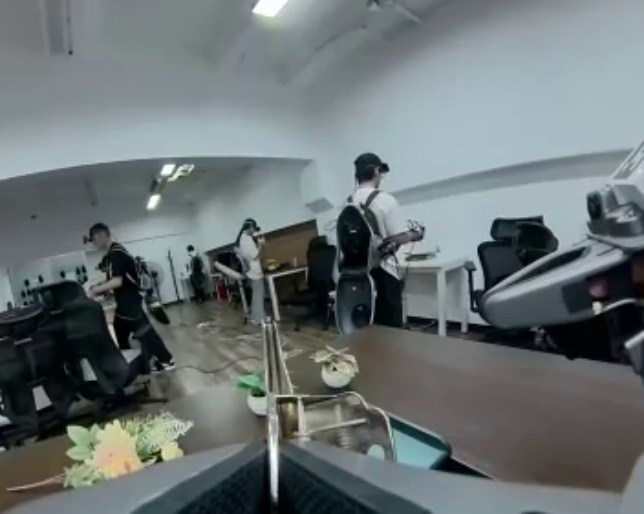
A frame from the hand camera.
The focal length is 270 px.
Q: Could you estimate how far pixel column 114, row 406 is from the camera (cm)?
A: 140.6 cm
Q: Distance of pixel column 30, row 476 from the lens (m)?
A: 0.208 m
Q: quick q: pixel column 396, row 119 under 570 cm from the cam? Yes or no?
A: yes
